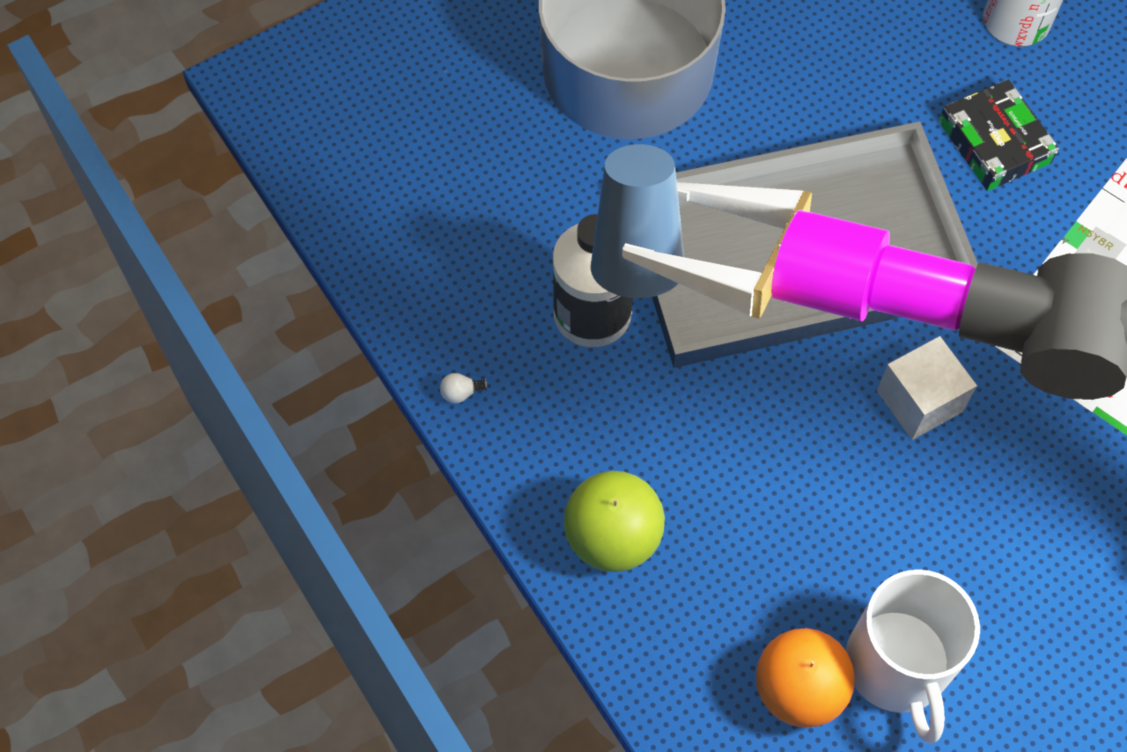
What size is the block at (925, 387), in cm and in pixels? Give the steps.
Physical size: about 7.1 cm
Opposite edges: (892, 412), (959, 363)
Apparent size = sqrt((959 - 892)^2 + (412 - 363)^2) = 83 px
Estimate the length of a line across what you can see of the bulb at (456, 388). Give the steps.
Physical size: about 4.0 cm
Opposite edges: (440, 388), (486, 388)
Apparent size = 486 - 440 = 46 px
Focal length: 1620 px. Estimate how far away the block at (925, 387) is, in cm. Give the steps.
Distance = focal length * physical size / apparent size = 1620 * 7.1 / 83 = 138.6 cm
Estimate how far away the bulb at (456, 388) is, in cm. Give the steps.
Distance = focal length * physical size / apparent size = 1620 * 4.0 / 46 = 140.9 cm
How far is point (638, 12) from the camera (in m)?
1.579
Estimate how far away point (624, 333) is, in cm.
143.3
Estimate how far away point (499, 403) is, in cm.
140.4
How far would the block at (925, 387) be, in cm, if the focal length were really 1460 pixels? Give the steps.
Distance = focal length * physical size / apparent size = 1460 * 7.1 / 83 = 124.9 cm
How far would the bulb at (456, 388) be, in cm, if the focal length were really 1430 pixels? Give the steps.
Distance = focal length * physical size / apparent size = 1430 * 4.0 / 46 = 124.3 cm
